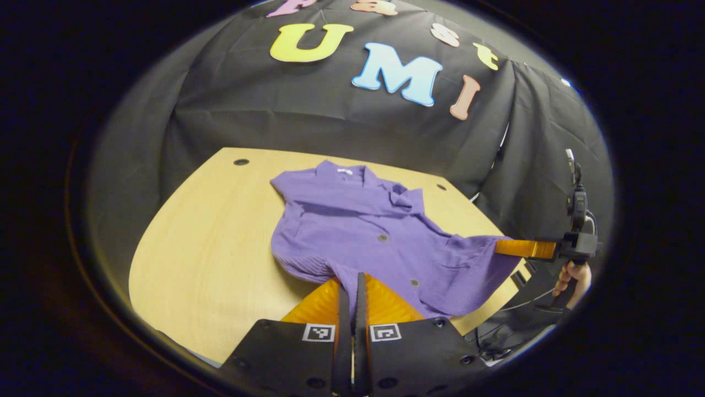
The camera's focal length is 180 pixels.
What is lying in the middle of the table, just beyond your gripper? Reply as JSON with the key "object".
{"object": "purple garment"}
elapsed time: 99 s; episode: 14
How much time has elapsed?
99 seconds
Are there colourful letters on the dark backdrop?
Yes, there are colourful letters on the dark backdrop.
Which is farther away in this picture, the wall cloth at (308,126) or the worktop at (209,231)?
the wall cloth
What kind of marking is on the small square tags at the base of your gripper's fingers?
They have a black-and-white, blocky square pattern.
